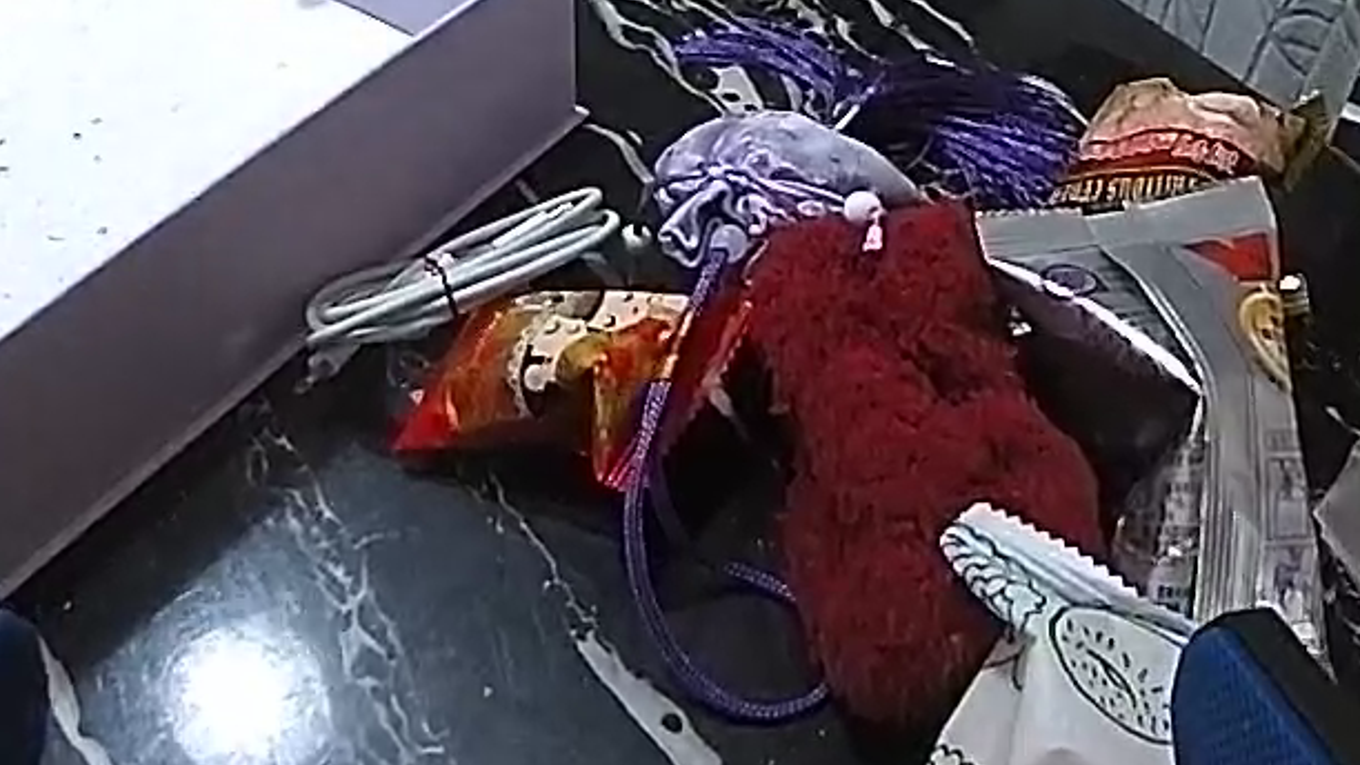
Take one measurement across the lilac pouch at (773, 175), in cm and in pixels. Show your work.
Actual size ≈ 5.4 cm
Opposite edges: (645, 220), (865, 143)
Size in the image = √((865 − 645)² + (220 − 143)²) = 233 px
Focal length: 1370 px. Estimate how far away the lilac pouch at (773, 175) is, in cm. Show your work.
Distance from the camera = focal length × actual size ÷ size in the image = 1370 × 5.4 ÷ 233 = 31.8 cm
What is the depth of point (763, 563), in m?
0.27
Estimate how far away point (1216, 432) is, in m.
0.22
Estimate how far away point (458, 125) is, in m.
0.33
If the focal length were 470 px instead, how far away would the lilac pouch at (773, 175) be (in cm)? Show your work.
Distance from the camera = focal length × actual size ÷ size in the image = 470 × 5.4 ÷ 233 = 10.9 cm
